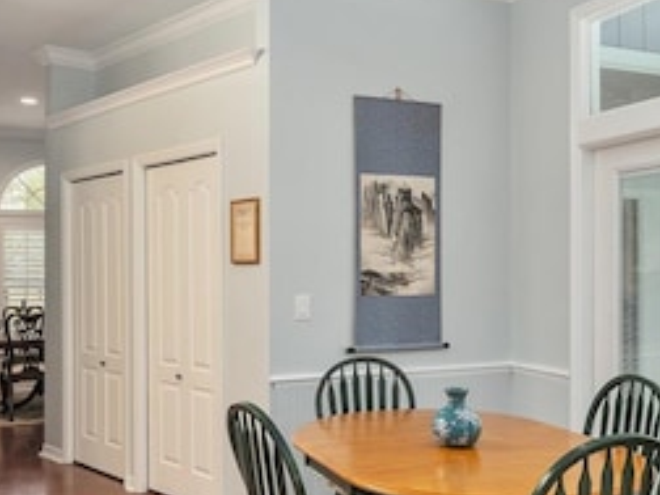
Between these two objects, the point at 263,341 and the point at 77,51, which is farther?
the point at 77,51

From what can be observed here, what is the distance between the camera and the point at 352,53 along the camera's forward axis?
173 inches

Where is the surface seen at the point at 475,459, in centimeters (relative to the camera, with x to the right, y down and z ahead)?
(49, 71, 279)

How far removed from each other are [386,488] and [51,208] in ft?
15.0

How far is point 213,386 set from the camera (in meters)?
4.81

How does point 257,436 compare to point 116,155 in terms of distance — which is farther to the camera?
point 116,155

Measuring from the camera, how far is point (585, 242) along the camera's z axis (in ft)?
13.3

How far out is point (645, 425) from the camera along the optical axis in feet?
10.8

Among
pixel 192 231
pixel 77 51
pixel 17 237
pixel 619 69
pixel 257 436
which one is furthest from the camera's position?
pixel 17 237

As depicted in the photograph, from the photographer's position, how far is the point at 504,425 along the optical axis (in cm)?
341

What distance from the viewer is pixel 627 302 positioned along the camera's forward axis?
388 cm

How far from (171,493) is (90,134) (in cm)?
247

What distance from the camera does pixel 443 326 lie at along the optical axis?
451 cm

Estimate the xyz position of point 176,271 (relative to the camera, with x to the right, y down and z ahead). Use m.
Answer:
(-0.90, 0.15, 5.15)

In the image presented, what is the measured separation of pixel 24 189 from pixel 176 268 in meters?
5.80

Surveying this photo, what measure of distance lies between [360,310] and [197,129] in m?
1.45

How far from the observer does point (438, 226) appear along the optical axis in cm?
451

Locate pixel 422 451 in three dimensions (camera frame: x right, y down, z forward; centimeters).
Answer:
(33, 71, 291)

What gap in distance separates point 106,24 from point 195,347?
2.23 meters

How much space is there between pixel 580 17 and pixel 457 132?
0.88m

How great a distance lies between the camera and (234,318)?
4.53 m

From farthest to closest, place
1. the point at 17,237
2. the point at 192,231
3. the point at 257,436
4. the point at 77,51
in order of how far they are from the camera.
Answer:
the point at 17,237, the point at 77,51, the point at 192,231, the point at 257,436

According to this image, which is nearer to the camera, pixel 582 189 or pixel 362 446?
pixel 362 446
